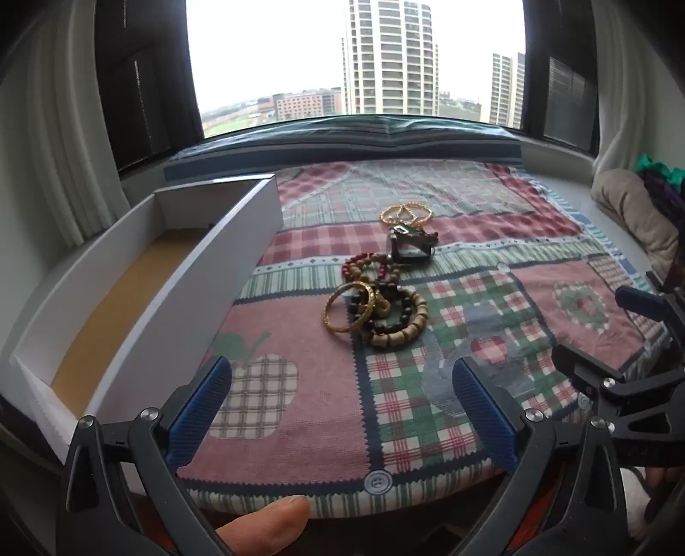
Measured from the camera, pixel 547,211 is 501 millimetres away.
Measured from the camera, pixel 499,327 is 277 millimetres away.
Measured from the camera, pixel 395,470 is 176 millimetres away.
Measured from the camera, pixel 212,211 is 454 millimetres away.
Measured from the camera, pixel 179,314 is 228 millimetres away.
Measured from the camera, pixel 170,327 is 214 millimetres away.
